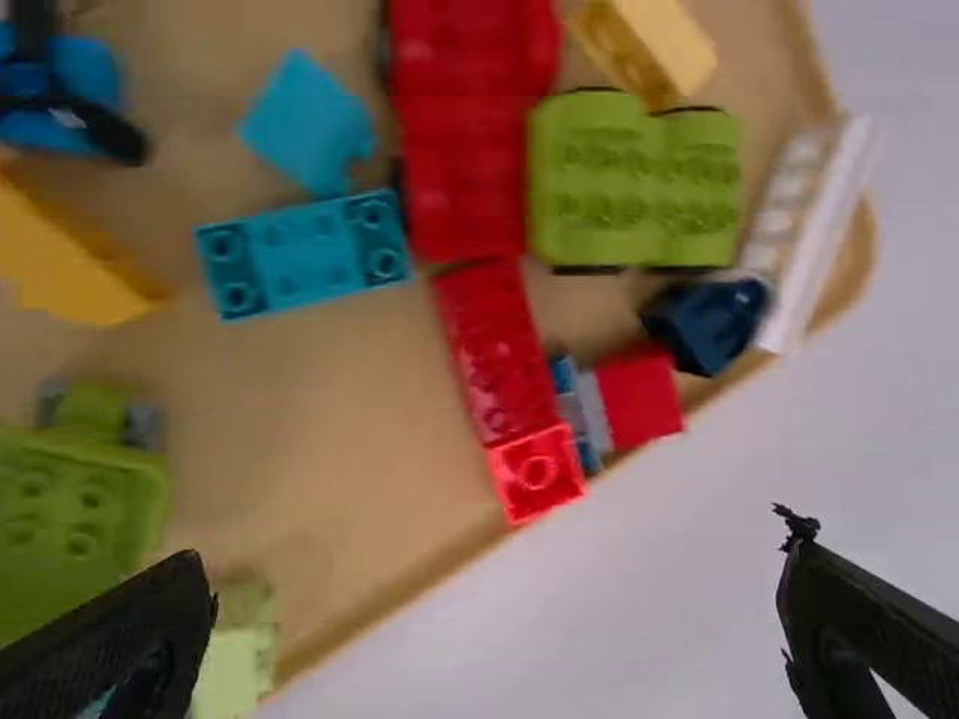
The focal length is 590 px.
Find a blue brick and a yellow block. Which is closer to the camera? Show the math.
Blue brick: pixel (280, 261), depth ≈ 18.9 cm
Yellow block: pixel (68, 270), depth ≈ 16.4 cm
Compare the depths: 16.4 < 18.9
Closer to the camera: yellow block
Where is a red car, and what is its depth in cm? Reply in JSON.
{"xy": [471, 63], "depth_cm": 18.9}
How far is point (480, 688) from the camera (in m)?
0.258
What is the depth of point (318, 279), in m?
0.194
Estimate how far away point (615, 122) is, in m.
0.191
